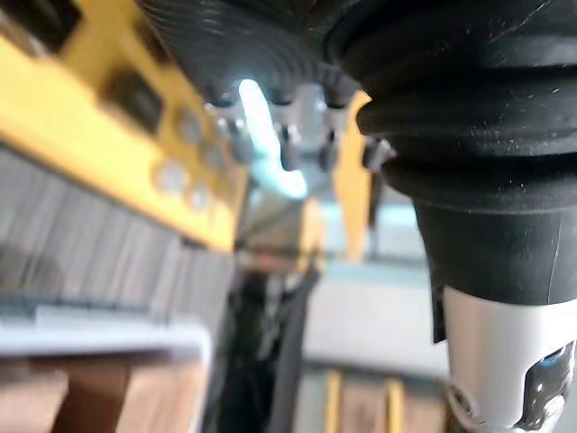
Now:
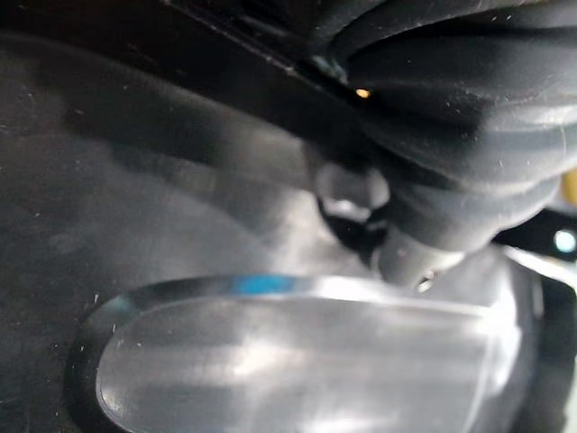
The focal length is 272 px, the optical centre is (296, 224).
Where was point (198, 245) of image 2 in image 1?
out of view
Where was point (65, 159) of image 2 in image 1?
out of view
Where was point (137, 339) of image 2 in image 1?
out of view
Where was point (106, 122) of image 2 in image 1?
out of view
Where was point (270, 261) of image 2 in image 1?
out of view
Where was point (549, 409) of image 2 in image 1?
out of view
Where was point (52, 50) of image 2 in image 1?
out of view
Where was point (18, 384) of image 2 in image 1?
out of view
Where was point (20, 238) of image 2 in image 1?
out of view
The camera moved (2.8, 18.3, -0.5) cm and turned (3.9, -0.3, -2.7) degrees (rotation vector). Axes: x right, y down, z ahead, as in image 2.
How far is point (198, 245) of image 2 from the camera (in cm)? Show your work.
Same point in image 1: out of view, so can't triangulate
Estimated depth ≈ 8.8 cm
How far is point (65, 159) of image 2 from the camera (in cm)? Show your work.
Same point in image 1: out of view, so can't triangulate
Estimated depth ≈ 7.0 cm
